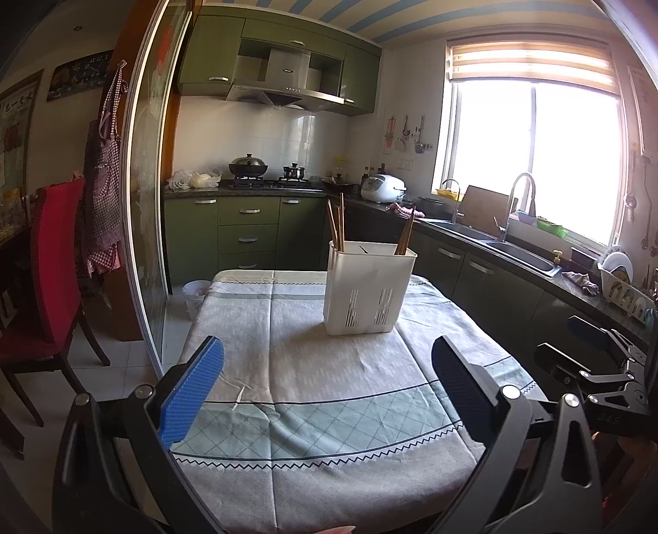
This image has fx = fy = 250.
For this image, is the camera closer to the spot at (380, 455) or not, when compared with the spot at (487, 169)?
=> Yep
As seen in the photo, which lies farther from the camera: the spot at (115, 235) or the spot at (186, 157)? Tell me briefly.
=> The spot at (186, 157), I'd say.
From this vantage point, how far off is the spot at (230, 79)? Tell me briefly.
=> I'd say 4.6 ft.
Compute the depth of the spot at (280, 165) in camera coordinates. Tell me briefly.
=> Close to 7.3 ft.
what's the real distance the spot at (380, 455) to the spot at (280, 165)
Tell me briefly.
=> About 7.8 ft, straight-line.
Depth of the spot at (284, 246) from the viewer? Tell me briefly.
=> Somewhere near 6.6 ft.
